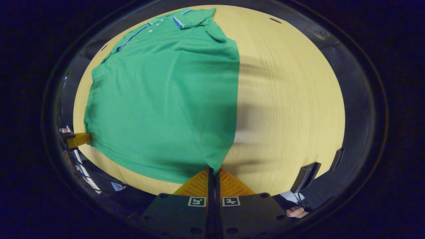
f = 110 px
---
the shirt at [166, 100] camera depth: 132 mm
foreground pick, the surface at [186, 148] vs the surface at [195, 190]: the surface at [195, 190]
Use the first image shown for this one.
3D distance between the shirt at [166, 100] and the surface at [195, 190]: 127 mm
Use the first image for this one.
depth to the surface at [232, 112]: 131 mm
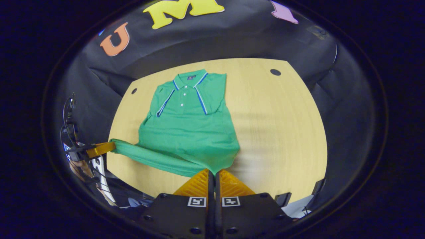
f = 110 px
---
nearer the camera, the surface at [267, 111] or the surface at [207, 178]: the surface at [207, 178]
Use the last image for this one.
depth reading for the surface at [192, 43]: 385 mm
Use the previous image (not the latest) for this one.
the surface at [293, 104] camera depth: 127 mm
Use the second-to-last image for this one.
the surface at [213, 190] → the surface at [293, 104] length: 167 mm
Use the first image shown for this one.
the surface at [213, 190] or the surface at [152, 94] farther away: the surface at [152, 94]
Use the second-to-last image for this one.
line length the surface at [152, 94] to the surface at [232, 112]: 118 mm
